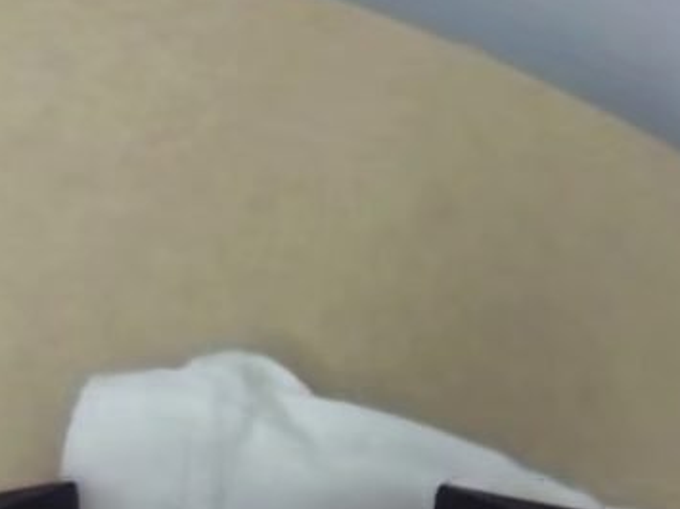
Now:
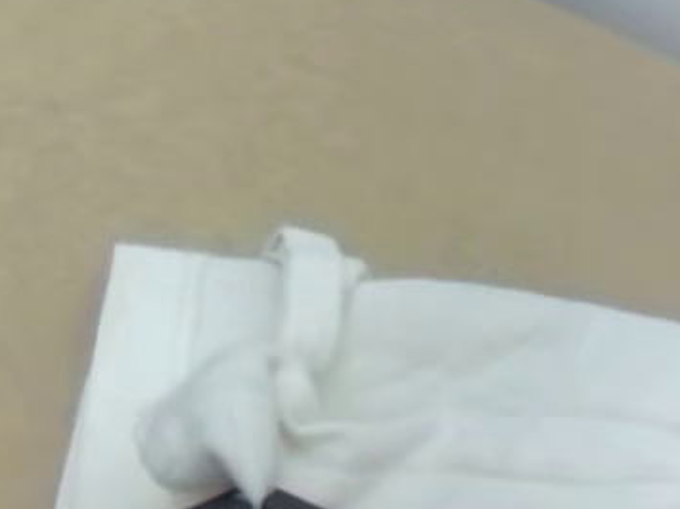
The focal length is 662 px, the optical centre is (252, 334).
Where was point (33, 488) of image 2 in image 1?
out of view
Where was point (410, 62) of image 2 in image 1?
[502, 403]
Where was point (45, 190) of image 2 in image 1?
out of view
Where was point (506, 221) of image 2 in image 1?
out of view
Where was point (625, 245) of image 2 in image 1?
out of view
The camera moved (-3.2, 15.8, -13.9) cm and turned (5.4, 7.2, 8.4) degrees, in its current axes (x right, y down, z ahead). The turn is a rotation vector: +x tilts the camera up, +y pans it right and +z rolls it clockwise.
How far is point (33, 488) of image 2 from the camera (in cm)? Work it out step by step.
Match in image 1: out of view, so can't triangulate
Depth by eye ≈ 18.3 cm
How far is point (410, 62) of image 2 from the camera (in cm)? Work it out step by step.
Match in image 1: (502, 403)
Lens distortion: too large to triangulate
Depth by eye ≈ 29.9 cm
